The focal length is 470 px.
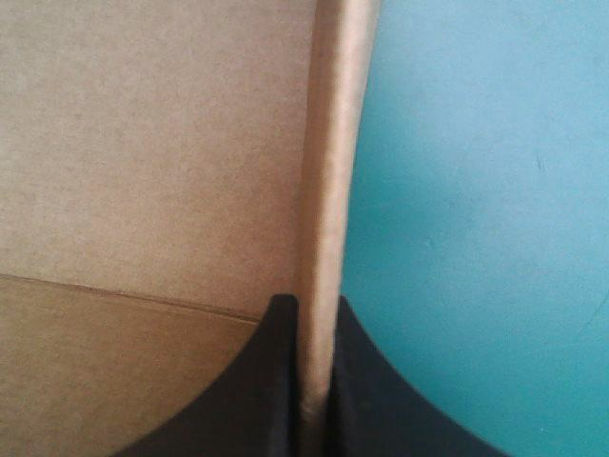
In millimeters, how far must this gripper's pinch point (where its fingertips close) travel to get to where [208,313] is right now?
64

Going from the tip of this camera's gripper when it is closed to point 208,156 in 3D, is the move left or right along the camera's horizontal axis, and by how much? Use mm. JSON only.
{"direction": "left", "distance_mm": 35}

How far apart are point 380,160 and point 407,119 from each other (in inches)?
0.67

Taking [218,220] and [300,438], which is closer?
[300,438]

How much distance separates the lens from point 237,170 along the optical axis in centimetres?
16.7

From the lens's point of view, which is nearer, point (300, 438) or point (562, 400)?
point (300, 438)

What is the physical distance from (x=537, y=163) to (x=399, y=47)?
62 mm

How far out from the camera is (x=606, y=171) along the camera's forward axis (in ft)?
0.527

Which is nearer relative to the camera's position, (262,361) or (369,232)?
(262,361)

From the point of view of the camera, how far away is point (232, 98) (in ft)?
0.533

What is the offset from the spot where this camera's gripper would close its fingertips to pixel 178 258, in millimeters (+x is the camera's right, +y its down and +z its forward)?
(-47, -13, 51)

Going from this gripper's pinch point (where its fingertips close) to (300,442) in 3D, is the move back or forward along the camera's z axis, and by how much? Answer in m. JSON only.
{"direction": "back", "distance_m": 0.030}

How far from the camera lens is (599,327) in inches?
6.76

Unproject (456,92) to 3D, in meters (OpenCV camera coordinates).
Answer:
(0.052, -0.039, 0.162)

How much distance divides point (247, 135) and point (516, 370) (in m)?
0.133

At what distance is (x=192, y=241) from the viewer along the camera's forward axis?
17.2cm

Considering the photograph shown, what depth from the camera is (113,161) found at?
0.170 metres

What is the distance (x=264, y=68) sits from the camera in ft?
0.526

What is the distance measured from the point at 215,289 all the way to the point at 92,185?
0.059 meters

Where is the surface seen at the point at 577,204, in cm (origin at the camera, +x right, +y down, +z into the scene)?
(9.5, -0.1, 16.4)

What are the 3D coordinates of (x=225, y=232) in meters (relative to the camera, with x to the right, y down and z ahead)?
(-0.028, 0.010, 0.170)

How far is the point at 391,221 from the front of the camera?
0.174 metres

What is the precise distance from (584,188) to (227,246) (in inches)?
4.96

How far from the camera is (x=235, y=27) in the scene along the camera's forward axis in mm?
158

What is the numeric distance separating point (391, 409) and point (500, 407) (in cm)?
13.7
